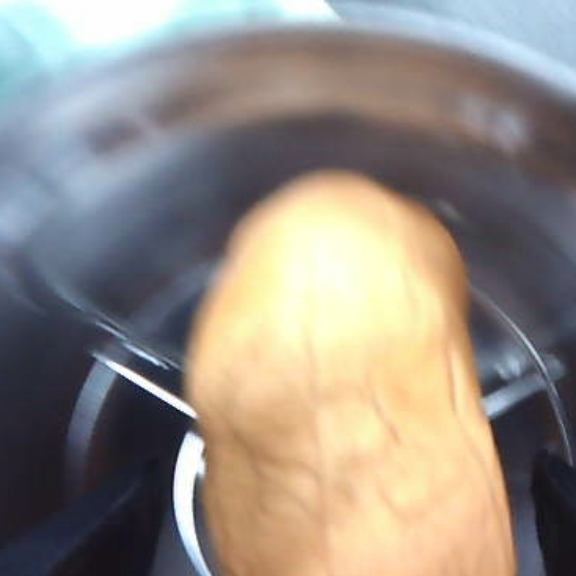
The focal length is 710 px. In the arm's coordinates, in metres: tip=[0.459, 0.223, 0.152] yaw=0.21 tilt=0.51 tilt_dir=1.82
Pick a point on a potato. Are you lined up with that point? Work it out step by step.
Potato: at (344, 405)
Spot straight below the gripper: (352, 478)
Gap right in the image ≈ -0.001 m
Gap up in the image ≈ 0.014 m
Image right, in the arm's axes = (cos(yaw), sin(yaw)) = (cos(0.21), sin(0.21)) = (0.978, 0.208)
Image up, in the arm's axes = (-sin(yaw), cos(yaw)) = (-0.208, 0.978)
Move = gap right * image right + gap up * image up = -0.001 * (0.978, 0.208) + 0.014 * (-0.208, 0.978) = (-0.004, 0.013) m
New position = tip + move = (0.459, 0.223) + (-0.004, 0.013) = (0.455, 0.236) m
Distance to move = sqrt((-0.004)^2 + 0.013^2) = 0.014 m
Lined up (within 0.02 m)? 0.014 < 0.02, so yes
